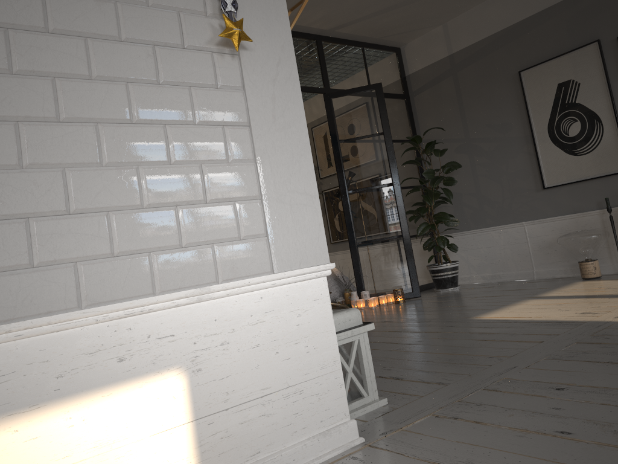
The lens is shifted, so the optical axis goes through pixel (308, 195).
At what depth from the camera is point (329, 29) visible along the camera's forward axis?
5.82m

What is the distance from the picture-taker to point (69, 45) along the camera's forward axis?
1.41 m

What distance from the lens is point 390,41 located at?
6.49 metres

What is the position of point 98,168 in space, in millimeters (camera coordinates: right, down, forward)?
(-554, -72, 1406)

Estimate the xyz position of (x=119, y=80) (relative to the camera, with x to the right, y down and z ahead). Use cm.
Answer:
(-53, -32, 149)

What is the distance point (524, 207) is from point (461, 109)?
4.35 ft

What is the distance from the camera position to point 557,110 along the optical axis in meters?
5.20

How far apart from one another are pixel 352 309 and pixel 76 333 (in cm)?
113

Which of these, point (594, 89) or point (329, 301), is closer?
point (329, 301)

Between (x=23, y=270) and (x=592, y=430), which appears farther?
(x=592, y=430)

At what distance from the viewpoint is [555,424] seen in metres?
1.64

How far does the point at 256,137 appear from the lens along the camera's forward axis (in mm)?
1726

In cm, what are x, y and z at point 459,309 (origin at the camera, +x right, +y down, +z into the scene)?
(122, 92, 433)

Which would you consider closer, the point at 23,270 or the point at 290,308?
the point at 23,270

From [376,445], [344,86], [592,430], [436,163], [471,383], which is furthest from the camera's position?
[436,163]

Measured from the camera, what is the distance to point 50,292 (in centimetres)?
128

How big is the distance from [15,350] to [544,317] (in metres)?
3.08

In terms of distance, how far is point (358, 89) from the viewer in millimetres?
5770

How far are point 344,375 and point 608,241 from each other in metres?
3.89

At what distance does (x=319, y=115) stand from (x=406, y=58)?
5.98 ft

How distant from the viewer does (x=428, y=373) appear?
2.50m

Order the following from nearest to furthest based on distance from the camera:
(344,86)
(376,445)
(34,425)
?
(34,425)
(376,445)
(344,86)

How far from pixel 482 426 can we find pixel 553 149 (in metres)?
4.16
